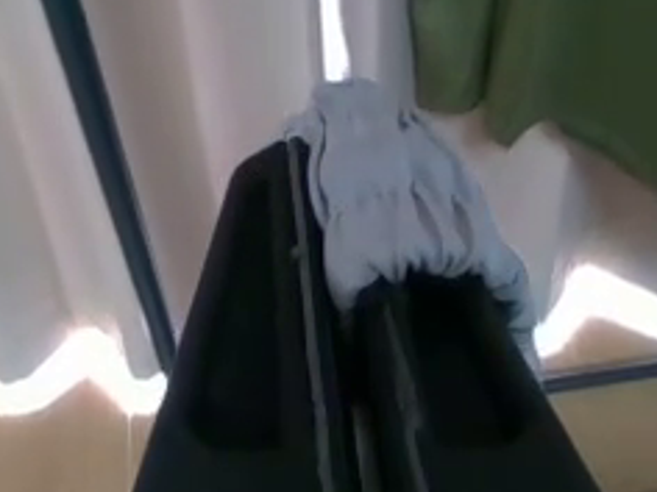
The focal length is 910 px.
In camera coordinates, the spot at pixel (586,20) has a depth of 68 cm.
In the depth comparison of the spot at pixel (143,6) and the spot at pixel (588,259), the closer one is the spot at pixel (143,6).
The real-world distance between the spot at pixel (613,218) and the spot at pixel (647,226) is approximately 4 cm.
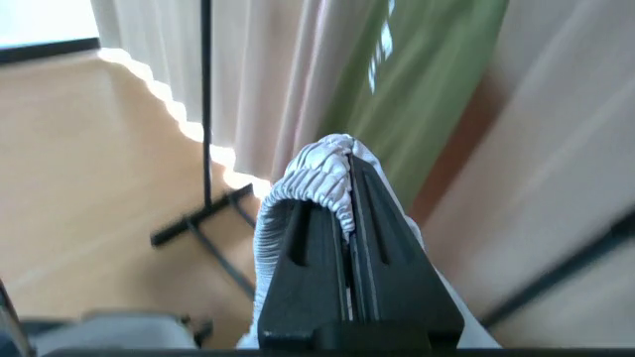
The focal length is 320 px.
In camera coordinates, the spot at pixel (632,84) has a depth of 39 cm.
In the depth comparison of the spot at pixel (500,178) and the spot at pixel (180,82), the closer one is the spot at pixel (500,178).
The real-world distance between the spot at pixel (632,84) and the spot at pixel (571,143) is approximately 10 cm.
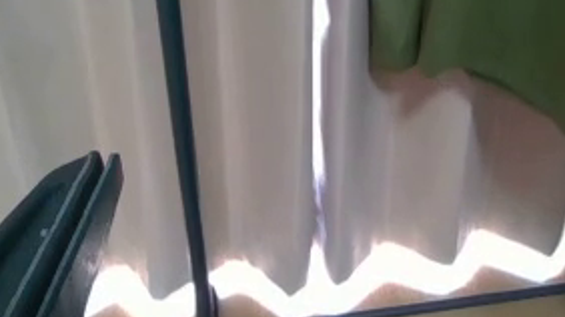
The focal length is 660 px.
In camera coordinates, the spot at pixel (485,121) has a depth of 96 cm.
In the depth comparison of the spot at pixel (299,3) and the spot at pixel (563,153), the closer one is the spot at pixel (299,3).
The real-world distance between the spot at pixel (549,43) and the spot at pixel (437,231) is approximately 43 cm.
